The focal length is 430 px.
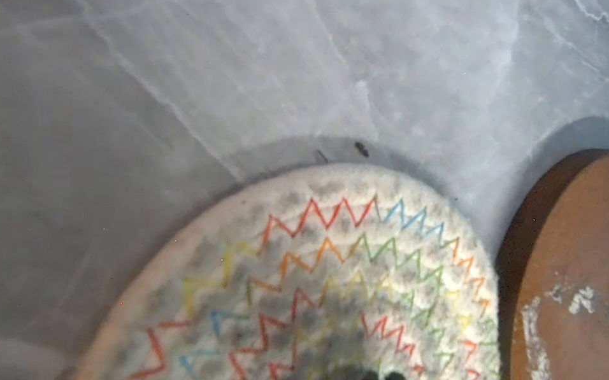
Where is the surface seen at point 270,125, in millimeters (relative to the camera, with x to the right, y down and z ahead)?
(-7, -13, 95)

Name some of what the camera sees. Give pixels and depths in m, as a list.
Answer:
- zigzag-stitched beige round (285, 309): 0.094 m
- white-scuffed wooden disc (601, 309): 0.130 m

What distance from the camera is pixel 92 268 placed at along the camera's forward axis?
86 millimetres

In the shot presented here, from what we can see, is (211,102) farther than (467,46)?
No

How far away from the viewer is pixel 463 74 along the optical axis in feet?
0.371

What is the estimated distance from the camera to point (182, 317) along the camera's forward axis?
88 mm

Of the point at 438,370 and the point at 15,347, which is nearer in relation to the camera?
the point at 15,347

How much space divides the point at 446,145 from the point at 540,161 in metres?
0.041

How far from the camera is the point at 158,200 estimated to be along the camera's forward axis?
0.089 meters

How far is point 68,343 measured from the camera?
0.086 metres

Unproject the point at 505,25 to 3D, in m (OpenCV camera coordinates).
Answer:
(0.060, -0.046, 0.117)

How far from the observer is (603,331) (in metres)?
0.132

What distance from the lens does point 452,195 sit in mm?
116

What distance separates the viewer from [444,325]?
110 millimetres

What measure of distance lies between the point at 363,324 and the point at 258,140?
46 millimetres

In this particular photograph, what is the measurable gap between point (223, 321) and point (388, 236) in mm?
39

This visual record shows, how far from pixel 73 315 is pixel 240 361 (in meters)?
0.030
